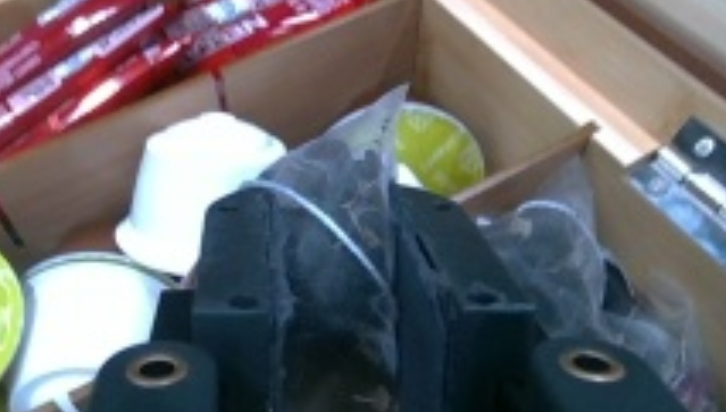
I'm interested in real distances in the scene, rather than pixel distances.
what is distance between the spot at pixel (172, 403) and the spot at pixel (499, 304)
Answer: 1.3 inches
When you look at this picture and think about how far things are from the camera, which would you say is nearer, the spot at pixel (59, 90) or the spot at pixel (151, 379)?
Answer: the spot at pixel (151, 379)
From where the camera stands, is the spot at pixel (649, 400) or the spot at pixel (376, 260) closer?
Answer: the spot at pixel (649, 400)
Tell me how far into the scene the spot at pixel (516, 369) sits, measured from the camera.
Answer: 3.1 inches
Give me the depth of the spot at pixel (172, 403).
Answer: 2.5 inches
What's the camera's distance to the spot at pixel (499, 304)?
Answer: 3.1 inches
